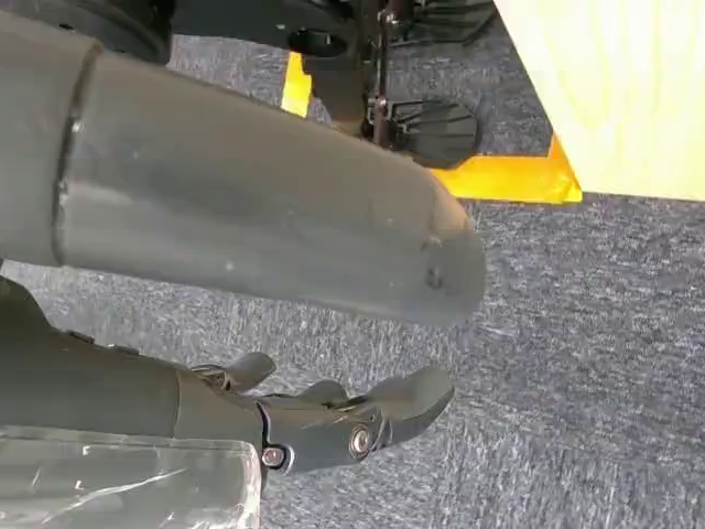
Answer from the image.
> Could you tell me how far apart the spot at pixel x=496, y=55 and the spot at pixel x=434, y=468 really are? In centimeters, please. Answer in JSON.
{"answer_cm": 59.3}
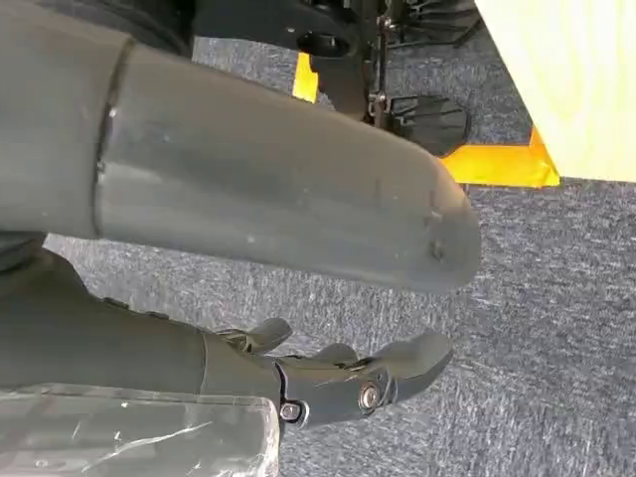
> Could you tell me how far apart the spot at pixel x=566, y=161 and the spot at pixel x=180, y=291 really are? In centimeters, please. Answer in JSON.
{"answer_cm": 83.8}
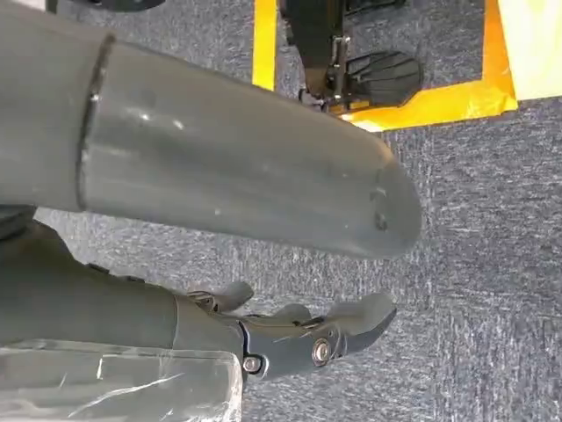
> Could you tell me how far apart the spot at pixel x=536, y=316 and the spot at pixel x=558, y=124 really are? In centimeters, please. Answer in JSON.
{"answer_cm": 27.8}
